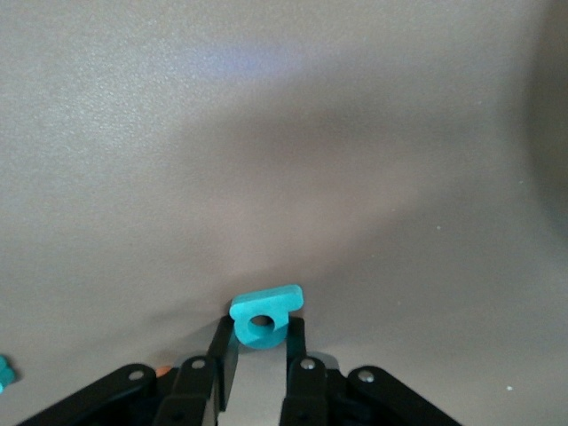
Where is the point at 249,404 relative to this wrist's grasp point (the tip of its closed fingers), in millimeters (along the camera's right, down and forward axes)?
(-7, 35, 6)

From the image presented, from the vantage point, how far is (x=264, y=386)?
0.167m

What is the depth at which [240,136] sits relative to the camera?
0.132 m

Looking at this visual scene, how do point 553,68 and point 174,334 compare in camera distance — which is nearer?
point 553,68

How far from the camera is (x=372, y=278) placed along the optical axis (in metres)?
0.152

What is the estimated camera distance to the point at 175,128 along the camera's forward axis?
0.131 metres

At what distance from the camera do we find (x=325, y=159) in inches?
5.36

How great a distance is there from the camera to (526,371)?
6.69 inches

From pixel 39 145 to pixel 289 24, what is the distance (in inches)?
4.14

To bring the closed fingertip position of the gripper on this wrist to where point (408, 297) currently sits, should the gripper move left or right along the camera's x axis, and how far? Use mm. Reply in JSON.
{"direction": "right", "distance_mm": 66}

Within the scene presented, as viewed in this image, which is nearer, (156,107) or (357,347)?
(156,107)

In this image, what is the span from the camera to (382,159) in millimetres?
137

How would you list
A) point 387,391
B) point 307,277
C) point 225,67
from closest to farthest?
point 387,391 → point 225,67 → point 307,277

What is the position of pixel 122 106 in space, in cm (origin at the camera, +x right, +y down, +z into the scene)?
(-6.2, -4.1, 12.8)

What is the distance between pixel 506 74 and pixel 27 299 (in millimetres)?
218

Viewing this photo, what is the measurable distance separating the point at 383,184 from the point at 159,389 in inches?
4.35

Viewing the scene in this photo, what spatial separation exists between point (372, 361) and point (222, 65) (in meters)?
0.147

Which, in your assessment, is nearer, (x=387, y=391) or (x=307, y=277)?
(x=387, y=391)

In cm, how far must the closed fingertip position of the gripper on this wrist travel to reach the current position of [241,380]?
2.3

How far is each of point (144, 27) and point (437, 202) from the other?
5.16 inches

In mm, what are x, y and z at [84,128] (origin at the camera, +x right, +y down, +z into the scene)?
(-77, -33, 130)

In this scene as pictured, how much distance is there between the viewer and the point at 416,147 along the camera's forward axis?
0.136m

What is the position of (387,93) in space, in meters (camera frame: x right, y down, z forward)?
(0.038, -0.046, 0.130)

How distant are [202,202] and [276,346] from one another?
7.6cm

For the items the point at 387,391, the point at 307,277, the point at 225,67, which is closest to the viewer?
the point at 387,391

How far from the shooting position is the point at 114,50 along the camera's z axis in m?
0.122

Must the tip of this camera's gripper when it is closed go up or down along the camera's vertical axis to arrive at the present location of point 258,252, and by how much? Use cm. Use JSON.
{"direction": "up", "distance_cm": 4.4}
